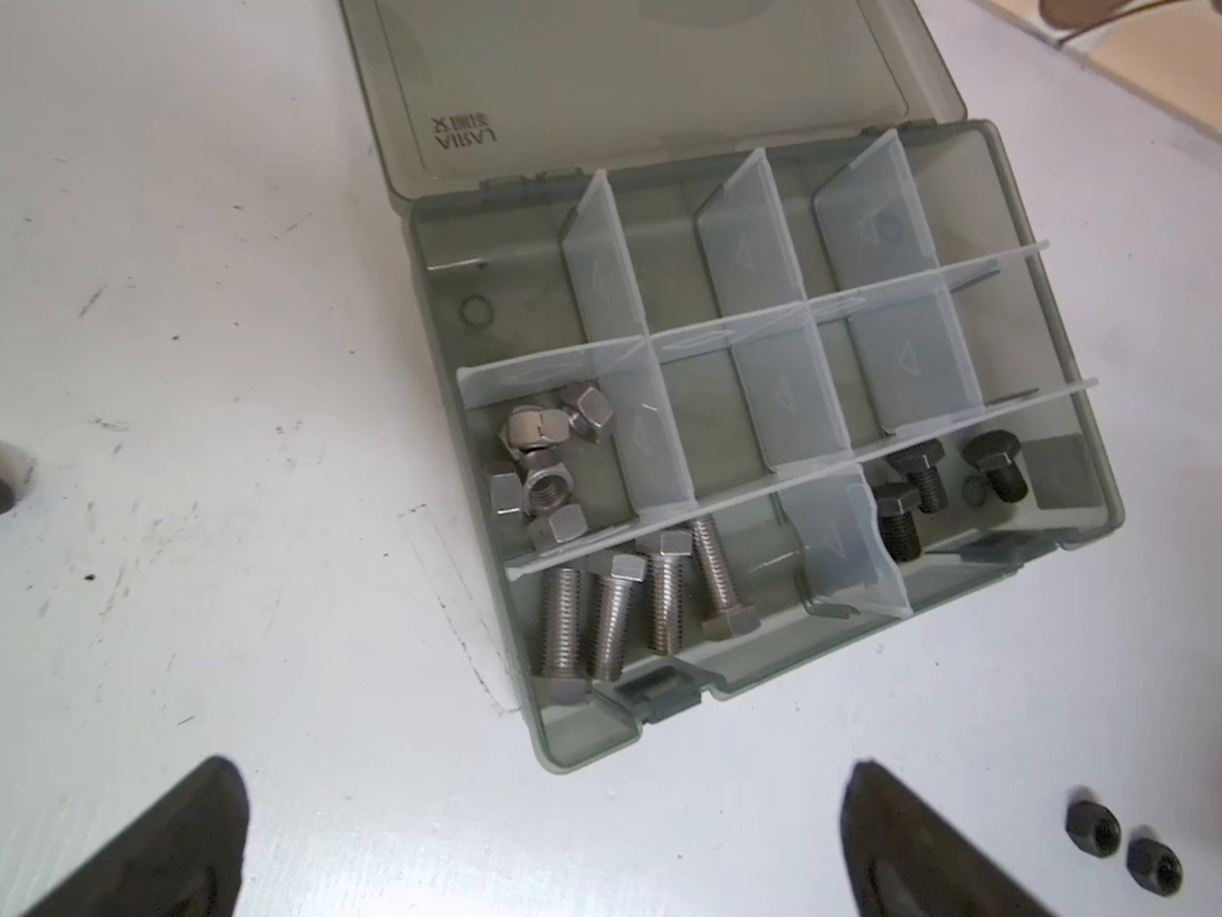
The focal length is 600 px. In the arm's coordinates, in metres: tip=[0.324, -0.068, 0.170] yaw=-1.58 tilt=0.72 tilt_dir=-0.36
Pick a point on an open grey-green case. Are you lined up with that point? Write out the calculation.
Open grey-green case: pixel (673, 58)
Spot straight below the gripper: (433, 669)
Gap right in the image ≈ 0.108 m
Gap up in the image ≈ 0.277 m
Image right, in the arm's axes = (cos(yaw), sin(yaw)) = (cos(-1.58), sin(-1.58)) = (-0.009, -1.000)
Image up, in the arm's axes = (-sin(yaw), cos(yaw)) = (1.000, -0.009)
Move = gap right × image right + gap up × image up = 0.108 × (-0.009, -1.000) + 0.277 × (1.000, -0.009) = (0.276, -0.110) m
Target = tip + move = (0.324, -0.068) + (0.276, -0.110) = (0.600, -0.178) m
Distance to move = √(0.276² + (-0.110)²) = 0.297 m
Lined up (within 0.02 m)? 0.297 ≥ 0.02, so no
